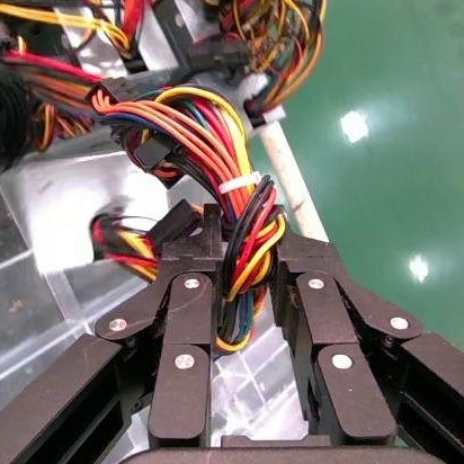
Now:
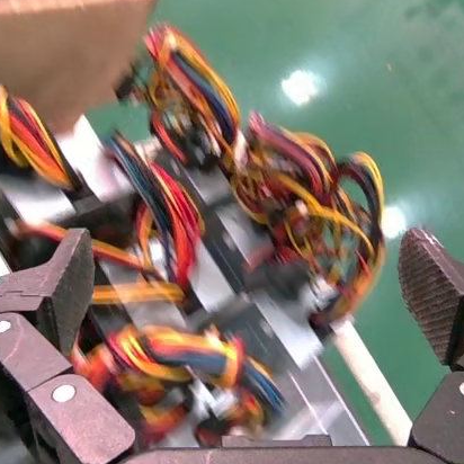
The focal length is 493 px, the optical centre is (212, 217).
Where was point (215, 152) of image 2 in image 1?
out of view
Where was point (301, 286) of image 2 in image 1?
[240, 69]
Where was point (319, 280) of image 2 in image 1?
[257, 65]
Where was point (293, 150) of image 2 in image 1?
out of view
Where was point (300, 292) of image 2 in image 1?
[239, 76]
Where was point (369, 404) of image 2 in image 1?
[290, 209]
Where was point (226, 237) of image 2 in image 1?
[177, 16]
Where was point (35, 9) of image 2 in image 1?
out of view
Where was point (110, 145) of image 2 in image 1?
out of view
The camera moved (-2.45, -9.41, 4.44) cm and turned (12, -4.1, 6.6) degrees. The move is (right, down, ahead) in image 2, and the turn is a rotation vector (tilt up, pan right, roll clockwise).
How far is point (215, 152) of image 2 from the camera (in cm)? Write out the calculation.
In image 1: out of view, so can't triangulate
Depth by eye ≈ 39.0 cm
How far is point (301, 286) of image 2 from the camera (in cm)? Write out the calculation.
In image 1: (240, 69)
Lens distortion: small
Without the rotation = (240, 69) rotated by (-12, 4.1, -6.6) degrees = (263, 172)
Shift in y = 172 - 286 = -114 px
Pixels from centre = 172 - 217 = -45 px
Depth = (focal length · move down - pixels from centre · move ahead) / shift = (493 · (-9.41) - (-45) · 4.44) / (-114) = (-4639.13 - (-199.8)) / (-114) = -4439.33 / (-114) = 38.9 cm
